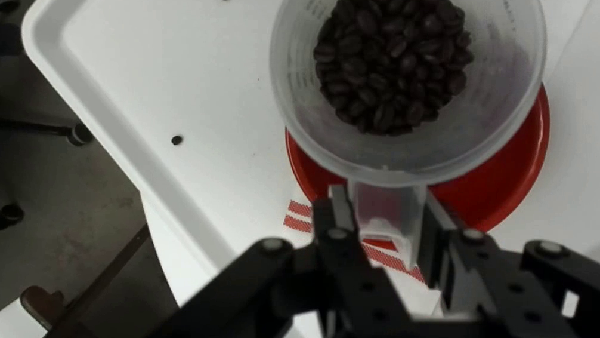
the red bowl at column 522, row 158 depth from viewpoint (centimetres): 26.8
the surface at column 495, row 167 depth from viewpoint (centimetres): 29.0
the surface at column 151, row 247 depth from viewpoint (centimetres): 124.6
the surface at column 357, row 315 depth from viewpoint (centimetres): 9.0
